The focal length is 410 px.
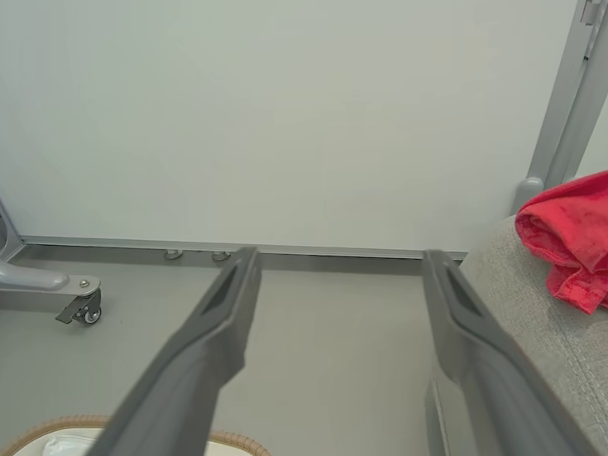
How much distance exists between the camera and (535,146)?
60.6cm

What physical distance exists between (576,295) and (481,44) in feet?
1.364

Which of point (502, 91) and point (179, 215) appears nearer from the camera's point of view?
point (502, 91)

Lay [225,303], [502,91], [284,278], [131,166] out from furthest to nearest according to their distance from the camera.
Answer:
[284,278] → [131,166] → [502,91] → [225,303]

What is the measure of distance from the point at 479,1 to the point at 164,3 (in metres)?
0.421

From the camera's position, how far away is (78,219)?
2.583 ft

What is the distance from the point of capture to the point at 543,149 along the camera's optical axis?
1.996 feet

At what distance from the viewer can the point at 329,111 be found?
2.014 feet

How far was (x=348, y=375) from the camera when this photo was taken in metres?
0.622

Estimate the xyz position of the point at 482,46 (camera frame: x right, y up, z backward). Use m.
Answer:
(0.246, 0.249, -0.539)

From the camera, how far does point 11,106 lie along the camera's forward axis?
66.5 cm

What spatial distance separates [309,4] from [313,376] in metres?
0.533

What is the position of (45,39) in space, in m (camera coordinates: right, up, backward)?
(-0.377, 0.275, -0.597)

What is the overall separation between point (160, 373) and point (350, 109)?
0.581 meters

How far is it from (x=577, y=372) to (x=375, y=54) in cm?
46.7

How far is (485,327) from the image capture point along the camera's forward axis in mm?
77

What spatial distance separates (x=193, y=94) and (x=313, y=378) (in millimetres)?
469

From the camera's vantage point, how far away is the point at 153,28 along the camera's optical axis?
1.885ft

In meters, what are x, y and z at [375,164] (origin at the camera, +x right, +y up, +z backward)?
(0.118, 0.103, -0.654)

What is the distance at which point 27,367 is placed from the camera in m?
0.668

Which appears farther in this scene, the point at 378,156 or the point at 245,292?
the point at 378,156

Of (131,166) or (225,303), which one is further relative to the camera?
(131,166)

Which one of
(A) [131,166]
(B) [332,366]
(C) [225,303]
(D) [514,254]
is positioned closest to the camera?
(C) [225,303]
